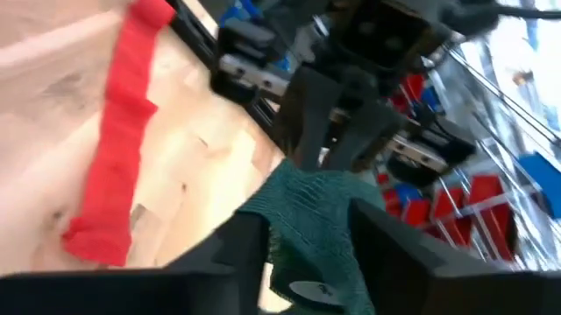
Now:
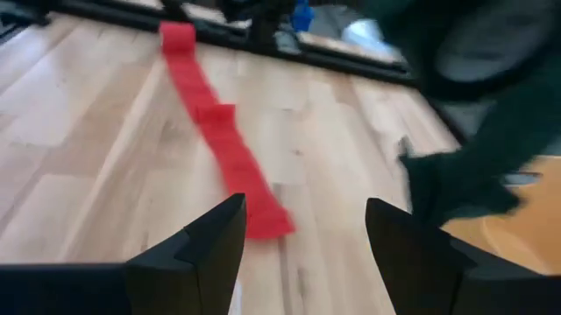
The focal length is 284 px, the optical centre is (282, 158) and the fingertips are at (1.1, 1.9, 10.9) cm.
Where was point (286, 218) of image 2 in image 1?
[124, 246]
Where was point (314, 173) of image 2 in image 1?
[184, 216]
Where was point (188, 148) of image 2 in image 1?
[76, 115]
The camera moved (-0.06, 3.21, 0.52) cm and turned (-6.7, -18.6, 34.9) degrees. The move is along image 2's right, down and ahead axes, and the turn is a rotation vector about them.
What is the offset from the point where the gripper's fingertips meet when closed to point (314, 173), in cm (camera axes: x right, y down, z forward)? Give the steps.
In image 1: (184, 216)
Lens distortion: small
With the camera's turn undone = (184, 216) rotated by (6.7, 18.6, -34.9) degrees = (313, 198)
Shift in y = 198 − 173 = 25 px
Pixels from centre = 198 − 158 = 40 px
Depth = (focal length × move down − pixels from centre × move ahead) ÷ shift = (284 × 3.21 − 40 × 0.52) ÷ 25 = (911.64 − 20.8) ÷ 25 = 890.84 ÷ 25 = 35.6 cm
Right of the camera = (x − centre x) × depth ÷ focal length = (314 − 282) × 35.6 ÷ 284 = 4.0 cm
Down from the camera = (y − centre y) × depth ÷ focal length = (173 − 158) × 35.6 ÷ 284 = 1.9 cm
From the fingertips = (right, down, depth) − fingertips = (4.0, 1.9, 35.6) − (1.1, 1.9, 10.9) = (2.9, 0.0, 24.7) cm
Between the fingers? no
